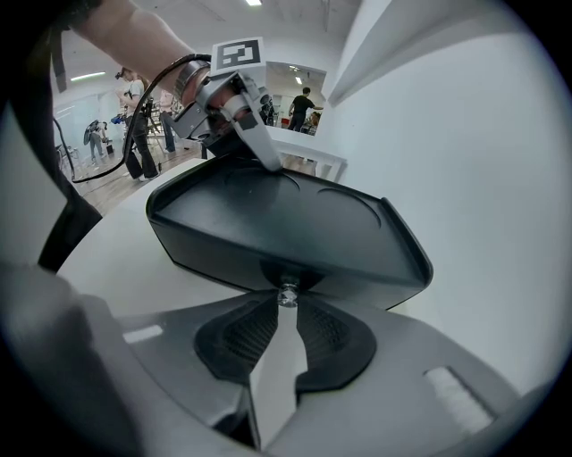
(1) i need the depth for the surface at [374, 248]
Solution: 0.096 m
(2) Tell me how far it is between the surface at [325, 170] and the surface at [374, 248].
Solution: 0.909 m
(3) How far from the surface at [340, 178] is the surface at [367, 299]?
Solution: 0.886 m
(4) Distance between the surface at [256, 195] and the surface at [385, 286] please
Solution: 0.129 m
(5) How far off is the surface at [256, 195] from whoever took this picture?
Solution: 0.124 m
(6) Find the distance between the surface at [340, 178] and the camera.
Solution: 0.853 m
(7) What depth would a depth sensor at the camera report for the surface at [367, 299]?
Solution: 0.108 m
